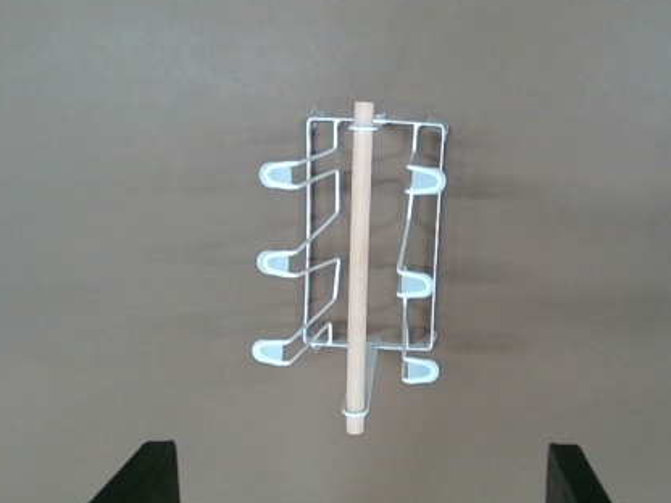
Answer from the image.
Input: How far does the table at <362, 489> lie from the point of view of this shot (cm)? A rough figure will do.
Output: The table at <362, 489> sits 69 centimeters from the camera.
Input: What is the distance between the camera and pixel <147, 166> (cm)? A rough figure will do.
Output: From the lens, pixel <147, 166> is about 64 centimeters away.
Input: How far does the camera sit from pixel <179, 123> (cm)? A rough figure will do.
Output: From the viewpoint of this photo, pixel <179, 123> is 63 centimeters away.
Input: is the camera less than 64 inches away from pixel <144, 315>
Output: yep
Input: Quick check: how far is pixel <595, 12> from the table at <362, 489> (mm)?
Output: The estimated distance from the table at <362, 489> to pixel <595, 12> is 547 millimeters.
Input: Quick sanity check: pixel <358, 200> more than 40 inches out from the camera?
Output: nope
